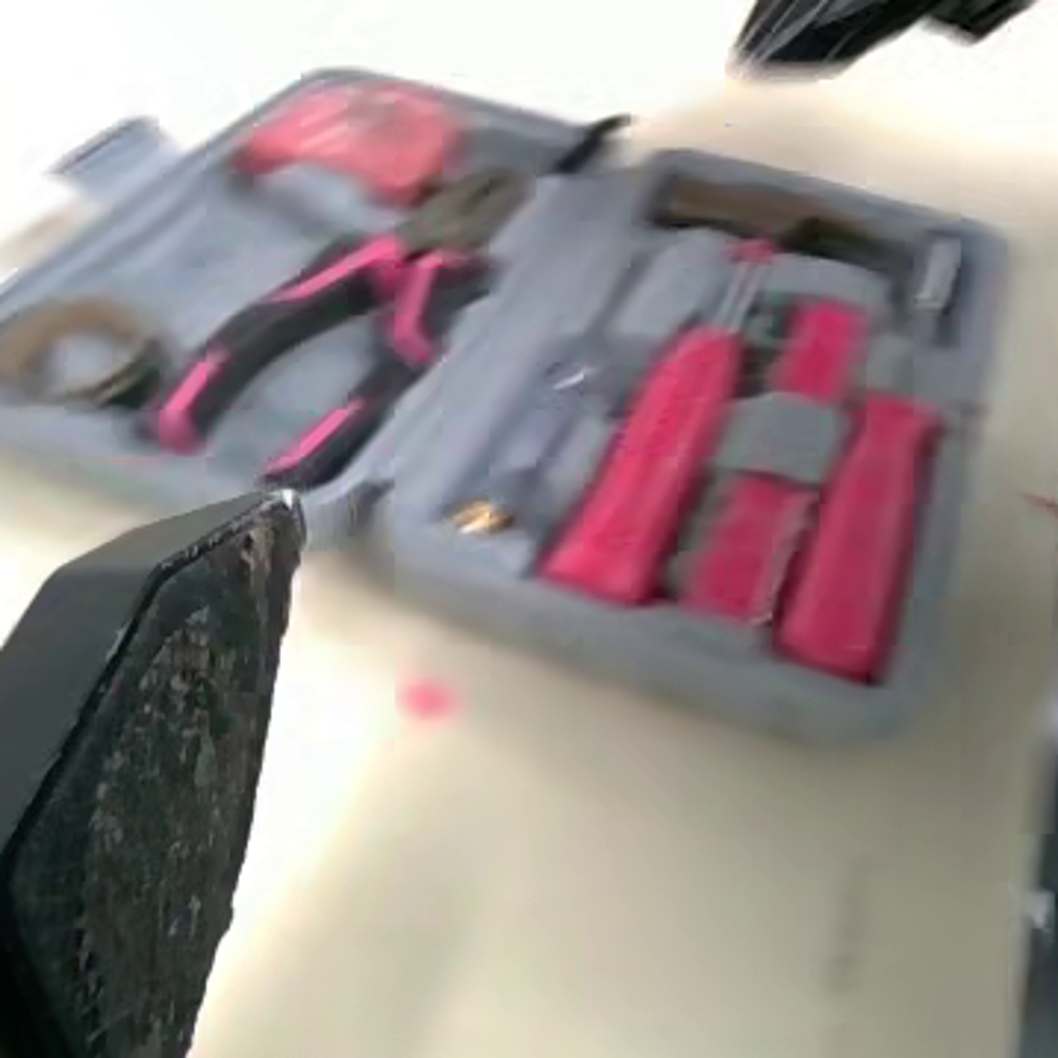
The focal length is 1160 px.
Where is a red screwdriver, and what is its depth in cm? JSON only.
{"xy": [614, 549], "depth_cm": 24.0}
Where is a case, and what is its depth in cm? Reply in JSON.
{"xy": [593, 284], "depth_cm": 31.9}
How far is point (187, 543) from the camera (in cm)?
8.1
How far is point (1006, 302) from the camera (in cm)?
34.0
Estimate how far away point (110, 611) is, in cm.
7.0
